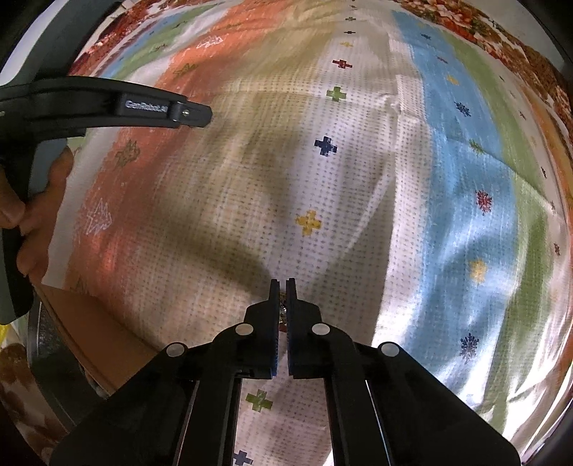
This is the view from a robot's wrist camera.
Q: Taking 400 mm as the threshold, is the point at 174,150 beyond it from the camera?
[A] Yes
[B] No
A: B
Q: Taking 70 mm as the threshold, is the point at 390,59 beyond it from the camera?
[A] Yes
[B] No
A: A
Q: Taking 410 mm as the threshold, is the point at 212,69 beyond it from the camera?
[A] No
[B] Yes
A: A
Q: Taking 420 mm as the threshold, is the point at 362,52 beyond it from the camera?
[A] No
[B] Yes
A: A
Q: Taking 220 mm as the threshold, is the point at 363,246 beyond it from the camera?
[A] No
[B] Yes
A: A
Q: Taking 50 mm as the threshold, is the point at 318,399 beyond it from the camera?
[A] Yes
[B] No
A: A
